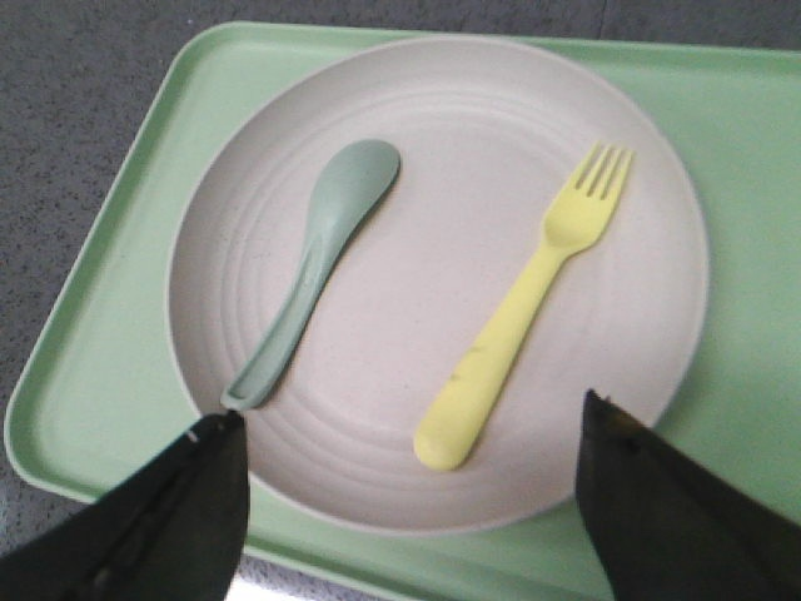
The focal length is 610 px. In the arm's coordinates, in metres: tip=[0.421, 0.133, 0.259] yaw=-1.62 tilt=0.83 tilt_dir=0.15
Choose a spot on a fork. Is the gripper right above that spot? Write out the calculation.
Fork: at (526, 307)
Where the gripper would land: (482, 512)
Offset right in the picture ≈ 0.023 m
Offset up in the picture ≈ 0.081 m
Picture right, in the arm's axes = (cos(yaw), sin(yaw)) = (cos(-1.62), sin(-1.62)) = (-0.049, -0.999)
Picture up, in the arm's axes = (-sin(yaw), cos(yaw)) = (0.999, -0.049)
Move = offset right × picture right + offset up × picture up = 0.023 × (-0.049, -0.999) + 0.081 × (0.999, -0.049) = (0.080, -0.027) m
Target = tip + move = (0.421, 0.133) + (0.080, -0.027) = (0.501, 0.106) m
Length of the move = √(0.080² + (-0.027)²) = 0.084 m
Lined up (within 0.02 m)? 0.084 ≥ 0.02, so no
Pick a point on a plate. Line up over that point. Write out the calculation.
Plate: at (438, 268)
Where the gripper would land: (482, 512)
Offset right in the picture ≈ -0.014 m
Offset up in the picture ≈ 0.107 m
Picture right, in the arm's axes = (cos(yaw), sin(yaw)) = (cos(-1.62), sin(-1.62)) = (-0.049, -0.999)
Picture up, in the arm's axes = (-sin(yaw), cos(yaw)) = (0.999, -0.049)
Move = offset right × picture right + offset up × picture up = -0.014 × (-0.049, -0.999) + 0.107 × (0.999, -0.049) = (0.108, 0.009) m
Target = tip + move = (0.421, 0.133) + (0.108, 0.009) = (0.529, 0.142) m
Length of the move = √(0.108² + 0.009²) = 0.108 m
Lined up already (within 0.02 m)? 0.108 ≥ 0.02, so no
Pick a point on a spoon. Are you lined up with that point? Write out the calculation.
Spoon: at (319, 257)
Where the gripper would land: (482, 512)
Offset right in the picture ≈ -0.068 m
Offset up in the picture ≈ 0.115 m
Picture right, in the arm's axes = (cos(yaw), sin(yaw)) = (cos(-1.62), sin(-1.62)) = (-0.049, -0.999)
Picture up, in the arm's axes = (-sin(yaw), cos(yaw)) = (0.999, -0.049)
Move = offset right × picture right + offset up × picture up = -0.068 × (-0.049, -0.999) + 0.115 × (0.999, -0.049) = (0.118, 0.062) m
Target = tip + move = (0.421, 0.133) + (0.118, 0.062) = (0.539, 0.195) m
Length of the move = √(0.118² + 0.062²) = 0.133 m
Lined up (within 0.02 m)? 0.133 ≥ 0.02, so no
